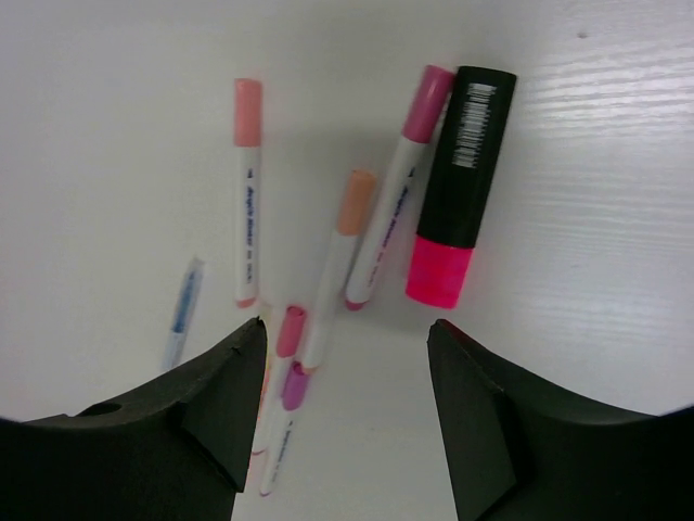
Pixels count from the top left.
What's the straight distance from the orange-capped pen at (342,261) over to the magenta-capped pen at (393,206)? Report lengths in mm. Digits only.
42
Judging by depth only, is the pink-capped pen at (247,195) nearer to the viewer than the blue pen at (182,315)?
Yes.
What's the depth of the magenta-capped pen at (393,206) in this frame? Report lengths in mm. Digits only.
200
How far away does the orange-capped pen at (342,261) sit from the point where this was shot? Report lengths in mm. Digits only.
223
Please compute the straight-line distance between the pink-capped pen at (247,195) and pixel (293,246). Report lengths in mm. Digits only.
36
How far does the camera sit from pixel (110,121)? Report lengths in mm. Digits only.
231
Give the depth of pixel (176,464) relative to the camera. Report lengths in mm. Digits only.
72
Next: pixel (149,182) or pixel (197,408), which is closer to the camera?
pixel (197,408)
